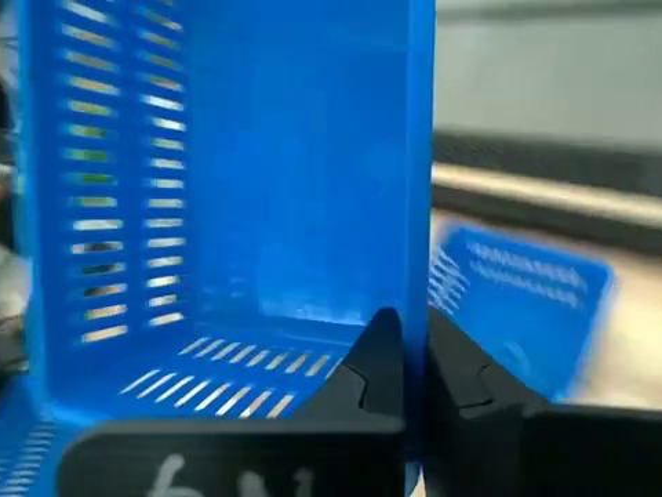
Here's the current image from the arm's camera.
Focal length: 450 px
Query: Find a blue basket. Give the pixel, then the depth in inches.
Result: x=417, y=298, 3.4in
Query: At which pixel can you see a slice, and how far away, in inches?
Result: Not found
Query: Estimate the camera's range to point x=43, y=115. Use inches.
Result: 5.6in
Query: What is the depth value of point x=111, y=159, in inches?
Result: 6.3in
